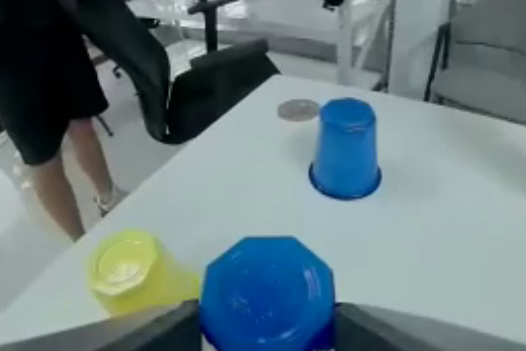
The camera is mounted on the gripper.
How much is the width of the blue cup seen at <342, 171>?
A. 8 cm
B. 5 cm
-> B.
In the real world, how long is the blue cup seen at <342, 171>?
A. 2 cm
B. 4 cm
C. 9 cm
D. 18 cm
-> C.
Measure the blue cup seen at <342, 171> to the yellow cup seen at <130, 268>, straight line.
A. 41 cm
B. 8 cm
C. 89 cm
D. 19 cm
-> D.
